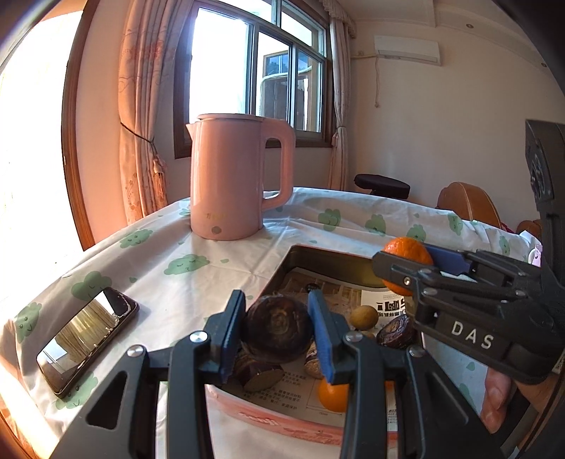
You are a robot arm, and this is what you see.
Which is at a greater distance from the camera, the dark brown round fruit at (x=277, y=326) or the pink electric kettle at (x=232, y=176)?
The pink electric kettle.
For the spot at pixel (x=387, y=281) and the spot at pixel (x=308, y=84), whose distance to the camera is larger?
The spot at pixel (x=308, y=84).
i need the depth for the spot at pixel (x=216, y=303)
0.232 m.
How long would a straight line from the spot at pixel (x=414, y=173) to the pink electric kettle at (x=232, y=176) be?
2.450 m.
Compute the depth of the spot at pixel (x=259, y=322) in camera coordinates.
0.098 m.
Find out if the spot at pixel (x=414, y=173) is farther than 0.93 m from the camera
Yes.
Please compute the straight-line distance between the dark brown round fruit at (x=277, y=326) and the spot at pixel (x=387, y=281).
0.091 m.
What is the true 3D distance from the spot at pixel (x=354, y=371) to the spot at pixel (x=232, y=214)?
0.324 m.
